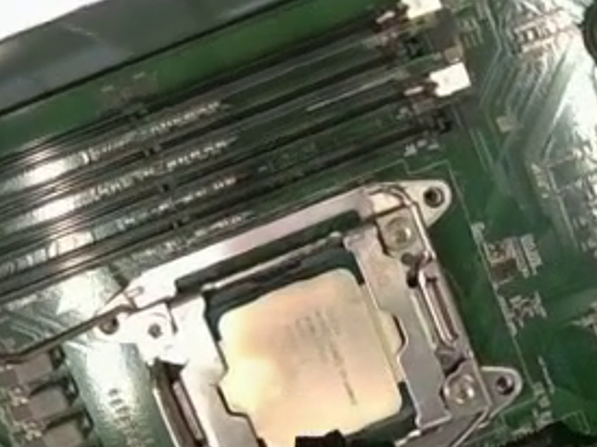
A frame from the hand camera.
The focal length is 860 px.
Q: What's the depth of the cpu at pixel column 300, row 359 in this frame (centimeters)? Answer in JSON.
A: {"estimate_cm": 23}
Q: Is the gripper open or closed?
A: Can't tell from this view
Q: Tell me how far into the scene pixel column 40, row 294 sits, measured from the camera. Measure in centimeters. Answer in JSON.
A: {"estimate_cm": 24}
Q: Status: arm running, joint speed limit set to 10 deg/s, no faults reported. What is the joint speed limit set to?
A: The joint speed limit is set to 10 deg/s.
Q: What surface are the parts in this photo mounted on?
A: A green circuit board
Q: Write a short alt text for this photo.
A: A close-up of a processor held in a metal frame beside a row of long, narrow slots.
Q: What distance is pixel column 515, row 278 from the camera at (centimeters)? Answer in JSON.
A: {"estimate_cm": 24}
